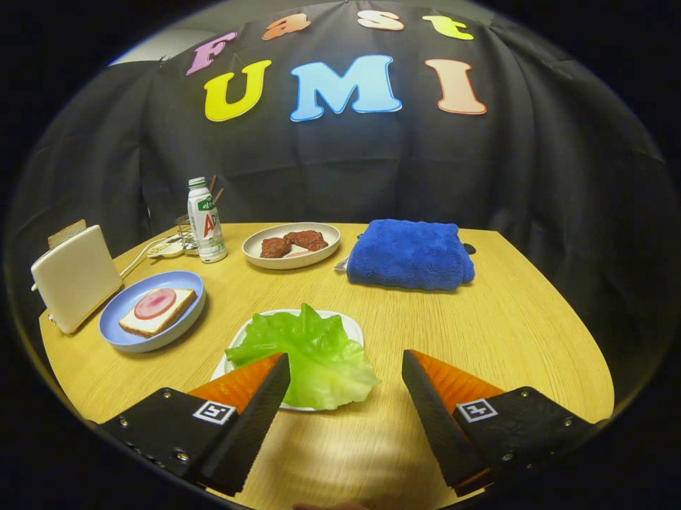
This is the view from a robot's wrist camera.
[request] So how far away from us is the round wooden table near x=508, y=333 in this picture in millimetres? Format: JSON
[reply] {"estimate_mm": 205}
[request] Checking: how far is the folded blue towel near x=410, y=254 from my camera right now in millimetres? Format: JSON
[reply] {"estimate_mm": 326}
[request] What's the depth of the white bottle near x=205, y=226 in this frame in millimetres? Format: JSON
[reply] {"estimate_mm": 431}
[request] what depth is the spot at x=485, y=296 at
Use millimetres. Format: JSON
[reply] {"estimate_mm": 280}
